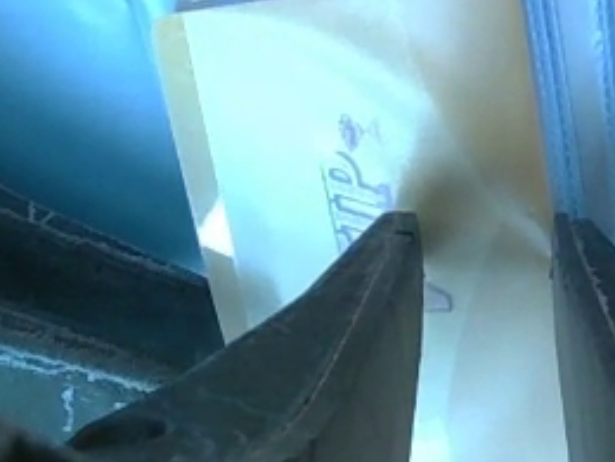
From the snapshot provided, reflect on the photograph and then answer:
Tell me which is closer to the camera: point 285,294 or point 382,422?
point 382,422

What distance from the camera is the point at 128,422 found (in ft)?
0.266

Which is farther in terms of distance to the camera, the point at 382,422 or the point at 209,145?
the point at 209,145

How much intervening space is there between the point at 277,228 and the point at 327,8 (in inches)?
1.38

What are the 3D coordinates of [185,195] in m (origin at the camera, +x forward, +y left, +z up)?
(0.176, 0.019, 0.006)

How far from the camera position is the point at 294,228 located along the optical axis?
15.8 cm

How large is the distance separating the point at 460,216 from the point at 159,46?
5.1 centimetres

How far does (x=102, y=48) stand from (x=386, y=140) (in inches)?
1.97

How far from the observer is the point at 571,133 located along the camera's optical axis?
13.7 cm

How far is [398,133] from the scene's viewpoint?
0.147 m

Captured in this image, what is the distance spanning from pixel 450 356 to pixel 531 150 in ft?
0.124

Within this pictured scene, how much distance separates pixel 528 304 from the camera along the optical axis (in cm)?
15.3

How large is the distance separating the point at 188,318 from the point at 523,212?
0.056 metres

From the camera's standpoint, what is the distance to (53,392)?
15.1 centimetres

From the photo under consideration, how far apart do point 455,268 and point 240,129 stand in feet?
0.126

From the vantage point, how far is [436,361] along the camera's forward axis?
6.35 inches

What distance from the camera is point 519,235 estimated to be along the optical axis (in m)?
0.147

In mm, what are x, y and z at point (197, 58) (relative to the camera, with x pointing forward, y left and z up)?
(153, 16, 26)

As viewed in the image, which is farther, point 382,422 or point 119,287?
point 119,287

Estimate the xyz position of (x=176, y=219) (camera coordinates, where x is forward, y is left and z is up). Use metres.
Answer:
(0.179, 0.021, 0.002)

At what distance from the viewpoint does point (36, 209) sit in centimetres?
16.8
